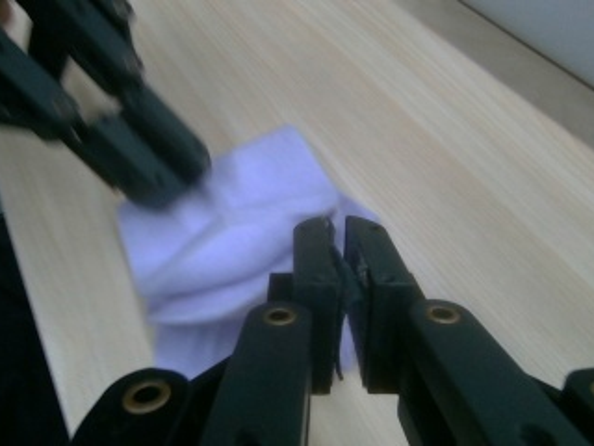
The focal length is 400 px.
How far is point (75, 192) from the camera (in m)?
0.192
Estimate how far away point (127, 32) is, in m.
0.152
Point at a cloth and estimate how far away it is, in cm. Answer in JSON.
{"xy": [242, 201], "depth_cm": 17.2}
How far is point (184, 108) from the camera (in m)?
0.213
